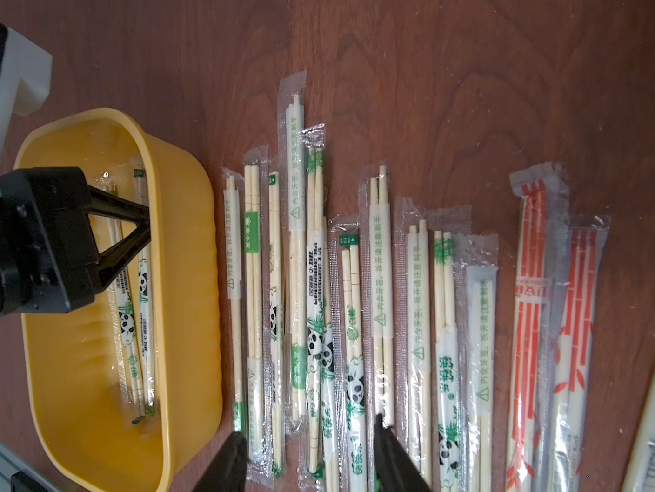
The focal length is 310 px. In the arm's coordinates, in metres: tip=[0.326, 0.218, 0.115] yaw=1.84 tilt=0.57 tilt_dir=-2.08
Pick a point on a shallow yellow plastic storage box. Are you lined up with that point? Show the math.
Shallow yellow plastic storage box: pixel (122, 460)
Spot straight below the gripper: (387, 354)
Gap right in the picture: about -0.202 m
Gap up in the picture: about -0.099 m
Picture right, in the arm's axes = (cos(yaw), sin(yaw)) = (cos(1.84), sin(1.84)) = (-0.266, 0.964)
Picture up, in the arm's axes = (-sin(yaw), cos(yaw)) = (-0.964, -0.266)
Move = gap right * picture right + gap up * picture up = -0.202 * (-0.266, 0.964) + (-0.099) * (-0.964, -0.266) = (0.149, -0.168) m
Target = tip + move = (0.326, 0.218) + (0.149, -0.168) = (0.475, 0.050) m
Distance to move = sqrt(0.149^2 + (-0.168)^2) = 0.225 m
Lined up (within 0.02 m)? 0.225 >= 0.02, so no
